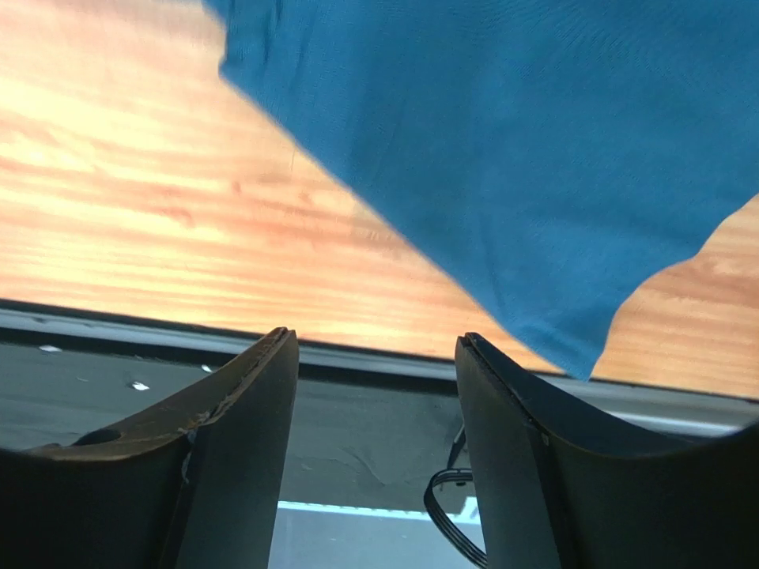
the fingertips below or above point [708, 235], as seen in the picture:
below
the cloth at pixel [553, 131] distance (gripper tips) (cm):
9
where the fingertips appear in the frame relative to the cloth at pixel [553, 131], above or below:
below
